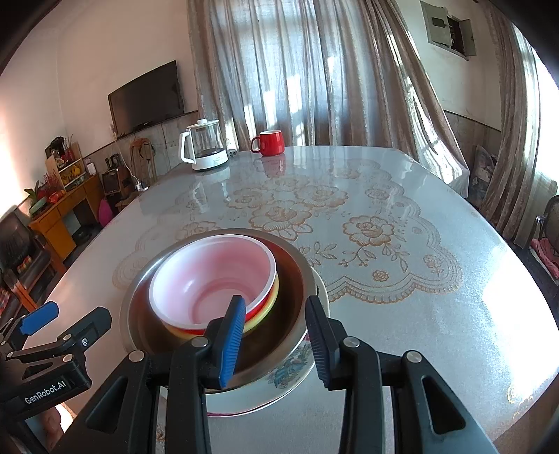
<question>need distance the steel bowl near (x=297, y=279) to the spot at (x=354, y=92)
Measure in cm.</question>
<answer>Roughly 182.8 cm in a straight line.</answer>
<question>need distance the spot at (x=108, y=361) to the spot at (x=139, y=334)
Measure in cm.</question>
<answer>Roughly 12.1 cm in a straight line.</answer>
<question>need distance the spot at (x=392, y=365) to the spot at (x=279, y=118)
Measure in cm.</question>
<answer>Roughly 191.0 cm in a straight line.</answer>
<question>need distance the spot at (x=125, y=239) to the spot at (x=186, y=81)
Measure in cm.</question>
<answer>Roughly 192.0 cm in a straight line.</answer>
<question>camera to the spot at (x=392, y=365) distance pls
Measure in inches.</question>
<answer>It's roughly 2.5 in from the lens.</answer>
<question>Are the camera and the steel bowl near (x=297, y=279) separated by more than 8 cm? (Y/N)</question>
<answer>Y.</answer>
